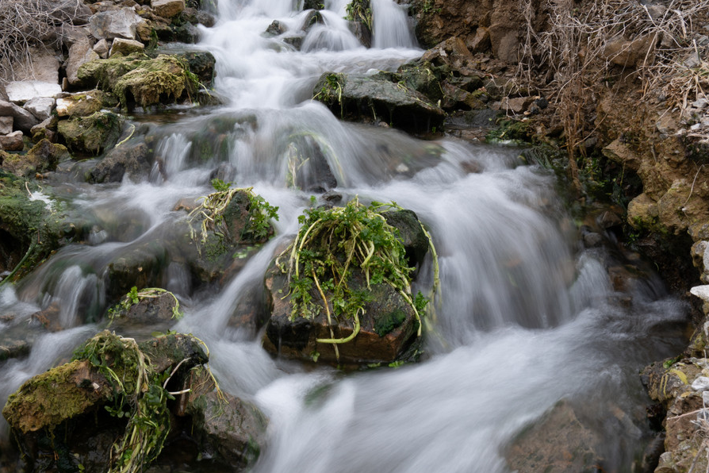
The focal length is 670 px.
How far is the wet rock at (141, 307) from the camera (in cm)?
374.8
